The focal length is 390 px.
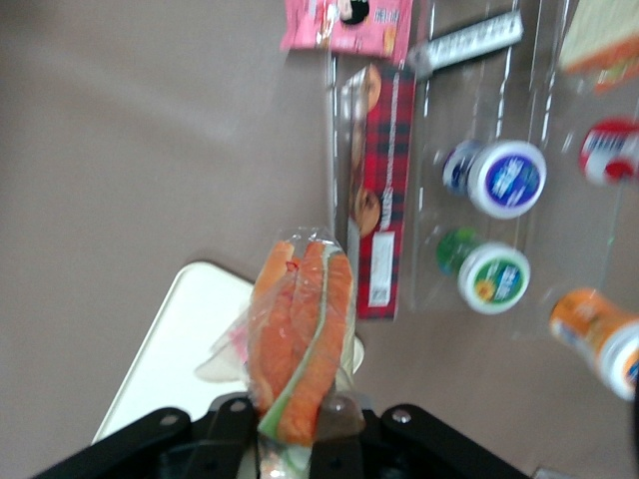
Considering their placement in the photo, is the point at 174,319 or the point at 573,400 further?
the point at 573,400

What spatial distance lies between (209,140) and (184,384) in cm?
32.9

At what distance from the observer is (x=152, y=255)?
18.58 inches

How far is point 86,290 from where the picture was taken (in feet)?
1.578

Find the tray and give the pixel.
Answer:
(170,348)

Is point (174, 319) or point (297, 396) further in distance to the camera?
point (174, 319)

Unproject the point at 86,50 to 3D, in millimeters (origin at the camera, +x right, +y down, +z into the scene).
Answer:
(-253, -202, 406)

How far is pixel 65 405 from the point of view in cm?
52.7

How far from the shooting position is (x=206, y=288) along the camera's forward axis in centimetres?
48.4

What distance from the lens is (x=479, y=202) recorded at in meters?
0.300

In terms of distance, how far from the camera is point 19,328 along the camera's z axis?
49.2 centimetres

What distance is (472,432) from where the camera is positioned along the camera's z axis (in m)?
0.569

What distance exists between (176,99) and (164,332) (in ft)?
0.953

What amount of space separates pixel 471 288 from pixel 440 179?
0.166 metres

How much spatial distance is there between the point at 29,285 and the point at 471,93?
1.890 feet

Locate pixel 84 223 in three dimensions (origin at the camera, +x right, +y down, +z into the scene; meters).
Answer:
(-0.287, -0.020, 0.457)

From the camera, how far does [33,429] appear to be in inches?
21.11

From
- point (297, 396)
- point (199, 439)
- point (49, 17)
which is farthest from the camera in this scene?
point (49, 17)
